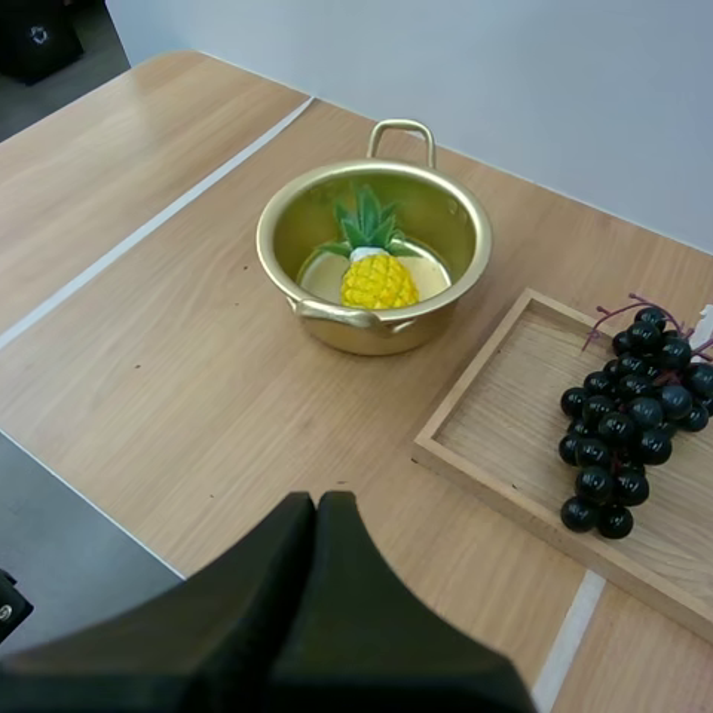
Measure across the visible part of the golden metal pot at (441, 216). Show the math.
Actual size ≈ 15.8 cm
Opposite edges: (324, 167), (437, 333)
Size in the image = √((437 − 324)² + (333 − 167)²) = 201 px
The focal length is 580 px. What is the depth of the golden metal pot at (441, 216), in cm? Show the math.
Distance from the camera = focal length × actual size ÷ size in the image = 580 × 15.8 ÷ 201 = 45.6 cm
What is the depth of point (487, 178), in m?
0.552
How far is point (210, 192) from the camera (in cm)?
53.9
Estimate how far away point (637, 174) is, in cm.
48.3
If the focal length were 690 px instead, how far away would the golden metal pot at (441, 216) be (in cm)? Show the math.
Distance from the camera = focal length × actual size ÷ size in the image = 690 × 15.8 ÷ 201 = 54.2 cm
